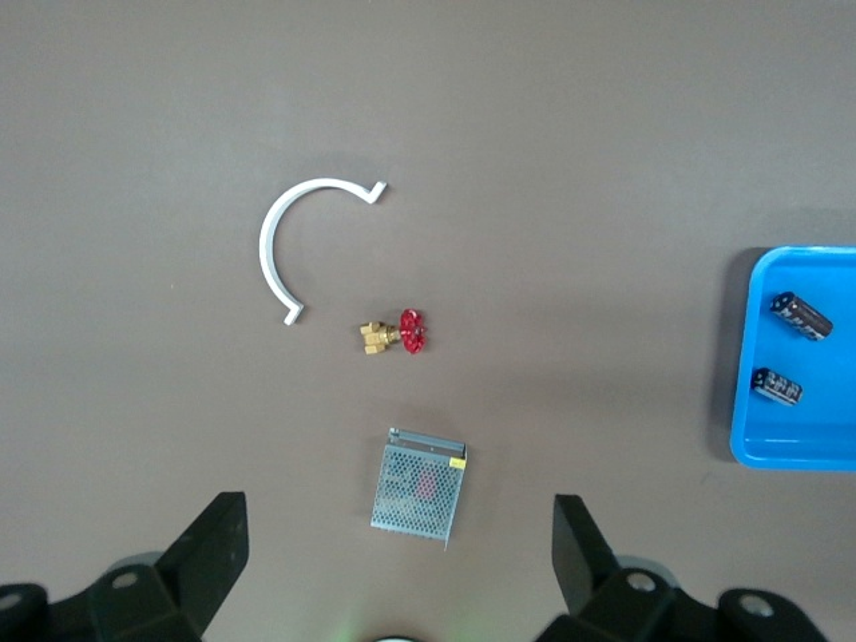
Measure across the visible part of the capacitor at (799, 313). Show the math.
True size ≈ 7.0 cm
Edges: (775, 296), (826, 334)
Size in the image = √((826 - 775)² + (334 - 296)²) = 64 px
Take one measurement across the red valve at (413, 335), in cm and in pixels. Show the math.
True size ≈ 5.0 cm
Edges: (413, 309), (413, 353)
Size in the image = 353 - 309 = 44 px
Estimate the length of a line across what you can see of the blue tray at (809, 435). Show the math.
True size ≈ 26.1 cm
Edges: (793, 248), (793, 468)
Size in the image = 468 - 248 = 220 px
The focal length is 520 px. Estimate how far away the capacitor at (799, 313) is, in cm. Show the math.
Depth = focal length × true size / size in the image = 520 × 7.0 / 64 = 56.9 cm
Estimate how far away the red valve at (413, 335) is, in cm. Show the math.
Depth = focal length × true size / size in the image = 520 × 5.0 / 44 = 59.1 cm
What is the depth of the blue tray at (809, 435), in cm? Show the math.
Depth = focal length × true size / size in the image = 520 × 26.1 / 220 = 61.7 cm
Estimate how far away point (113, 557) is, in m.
0.700
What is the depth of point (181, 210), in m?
0.617
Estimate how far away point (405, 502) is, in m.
0.634
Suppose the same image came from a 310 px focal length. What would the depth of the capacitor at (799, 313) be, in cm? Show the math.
Depth = focal length × true size / size in the image = 310 × 7.0 / 64 = 33.9 cm
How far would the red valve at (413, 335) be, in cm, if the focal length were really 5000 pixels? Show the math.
Depth = focal length × true size / size in the image = 5000 × 5.0 / 44 = 568.2 cm
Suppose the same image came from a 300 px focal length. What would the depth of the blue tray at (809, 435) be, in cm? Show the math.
Depth = focal length × true size / size in the image = 300 × 26.1 / 220 = 35.6 cm
